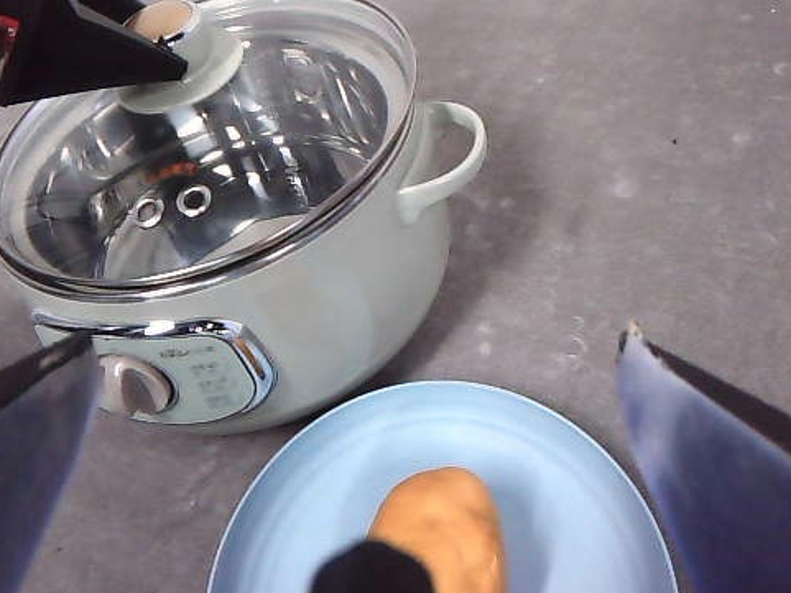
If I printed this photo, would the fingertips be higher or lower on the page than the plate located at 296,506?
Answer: higher
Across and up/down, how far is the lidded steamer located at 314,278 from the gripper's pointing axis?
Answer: 2.0 cm to the left, 8.1 cm down
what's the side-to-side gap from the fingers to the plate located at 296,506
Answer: 3.1 cm to the left
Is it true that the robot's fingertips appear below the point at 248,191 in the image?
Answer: yes
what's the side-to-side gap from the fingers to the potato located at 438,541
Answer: 3.1 cm to the right
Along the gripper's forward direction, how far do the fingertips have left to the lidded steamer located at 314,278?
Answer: 19.0 cm
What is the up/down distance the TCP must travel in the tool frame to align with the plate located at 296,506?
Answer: 20.1 cm down
